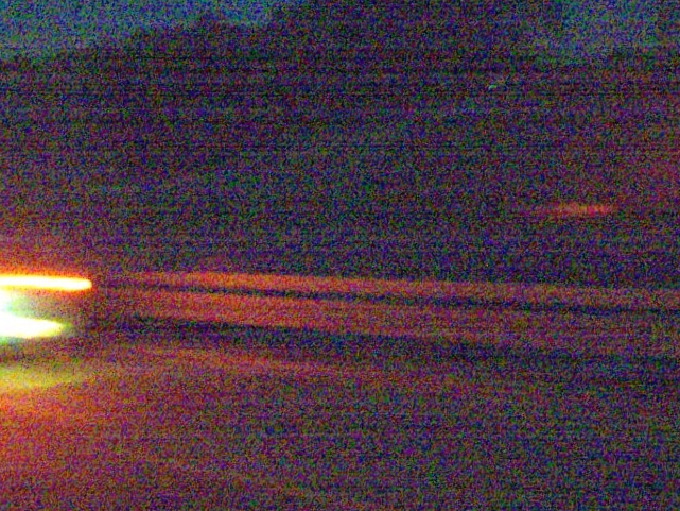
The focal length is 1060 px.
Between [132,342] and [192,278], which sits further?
[192,278]

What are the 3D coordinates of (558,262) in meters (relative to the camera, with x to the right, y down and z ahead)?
(14.74, 0.48, 71.92)

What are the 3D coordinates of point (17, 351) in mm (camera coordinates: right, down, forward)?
(-2768, 790, 9062)

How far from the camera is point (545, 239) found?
74884mm

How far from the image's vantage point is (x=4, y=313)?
9173 mm

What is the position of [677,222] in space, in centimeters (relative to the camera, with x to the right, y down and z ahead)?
(2214, -212, 7002)

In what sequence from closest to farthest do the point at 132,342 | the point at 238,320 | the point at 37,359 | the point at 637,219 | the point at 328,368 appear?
1. the point at 37,359
2. the point at 132,342
3. the point at 328,368
4. the point at 238,320
5. the point at 637,219

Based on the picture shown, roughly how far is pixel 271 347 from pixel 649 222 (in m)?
63.8

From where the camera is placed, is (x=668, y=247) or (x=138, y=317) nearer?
(x=138, y=317)

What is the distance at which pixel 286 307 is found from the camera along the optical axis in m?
11.1

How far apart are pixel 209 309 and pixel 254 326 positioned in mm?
759

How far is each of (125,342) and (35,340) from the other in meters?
0.94

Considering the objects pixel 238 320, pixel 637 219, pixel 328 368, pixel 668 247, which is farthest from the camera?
pixel 637 219

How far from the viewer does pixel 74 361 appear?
9.52 meters

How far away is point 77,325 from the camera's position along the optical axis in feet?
30.9

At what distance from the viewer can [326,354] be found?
11.6 m

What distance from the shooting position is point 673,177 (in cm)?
7728

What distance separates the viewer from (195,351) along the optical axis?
1222 centimetres

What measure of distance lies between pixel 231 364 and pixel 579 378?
3703mm

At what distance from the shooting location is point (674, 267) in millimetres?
65989

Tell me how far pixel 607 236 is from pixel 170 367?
210 ft

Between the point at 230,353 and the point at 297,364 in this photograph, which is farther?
the point at 230,353

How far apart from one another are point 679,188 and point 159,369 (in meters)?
70.2
